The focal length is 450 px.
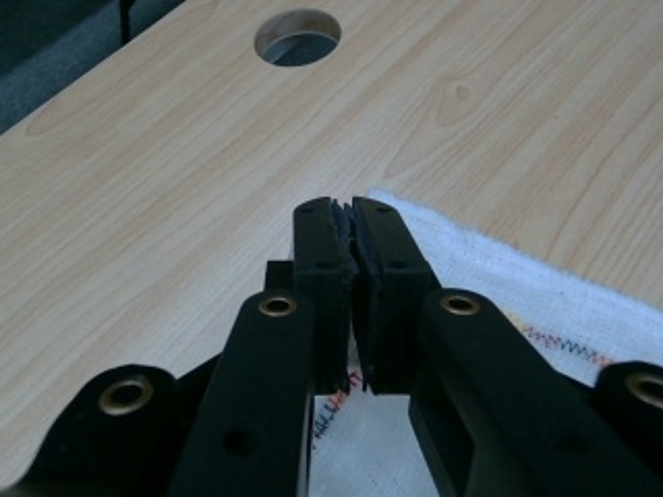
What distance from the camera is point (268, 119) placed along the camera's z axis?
22.6 cm

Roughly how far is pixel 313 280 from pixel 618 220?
0.15 metres

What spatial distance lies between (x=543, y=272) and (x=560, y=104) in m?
0.09

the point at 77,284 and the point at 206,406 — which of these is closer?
the point at 206,406

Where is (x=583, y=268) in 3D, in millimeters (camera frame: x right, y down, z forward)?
(96, 8, 176)

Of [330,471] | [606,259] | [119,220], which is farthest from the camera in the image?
[119,220]

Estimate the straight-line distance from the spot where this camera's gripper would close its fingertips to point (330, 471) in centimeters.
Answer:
8.1

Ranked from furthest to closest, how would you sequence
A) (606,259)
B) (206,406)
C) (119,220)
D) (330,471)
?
(119,220), (606,259), (330,471), (206,406)

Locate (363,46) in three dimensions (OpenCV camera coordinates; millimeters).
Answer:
(17, -110, 245)

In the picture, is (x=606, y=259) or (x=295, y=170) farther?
(x=295, y=170)

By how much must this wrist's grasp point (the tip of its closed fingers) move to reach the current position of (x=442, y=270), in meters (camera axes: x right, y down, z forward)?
(0.039, 0.007, 0.068)

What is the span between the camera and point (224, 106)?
0.764 ft

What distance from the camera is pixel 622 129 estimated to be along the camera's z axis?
205 mm

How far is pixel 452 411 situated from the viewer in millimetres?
74

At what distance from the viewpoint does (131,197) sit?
0.688ft

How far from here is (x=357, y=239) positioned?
10.1cm

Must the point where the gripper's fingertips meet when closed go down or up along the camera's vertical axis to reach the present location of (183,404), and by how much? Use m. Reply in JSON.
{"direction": "down", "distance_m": 0.020}

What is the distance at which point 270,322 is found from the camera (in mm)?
71

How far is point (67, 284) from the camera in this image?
0.19 m

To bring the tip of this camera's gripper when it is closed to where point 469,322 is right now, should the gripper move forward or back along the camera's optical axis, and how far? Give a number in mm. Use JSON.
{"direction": "back", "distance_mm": 39}

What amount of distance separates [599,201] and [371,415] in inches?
5.01

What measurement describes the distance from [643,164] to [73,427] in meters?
0.22

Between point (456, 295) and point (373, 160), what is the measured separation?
13.7cm

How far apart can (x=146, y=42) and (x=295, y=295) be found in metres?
0.25

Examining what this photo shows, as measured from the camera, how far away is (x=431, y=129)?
0.703 ft

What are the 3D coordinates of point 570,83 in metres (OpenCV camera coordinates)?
(0.115, -0.079, 0.220)
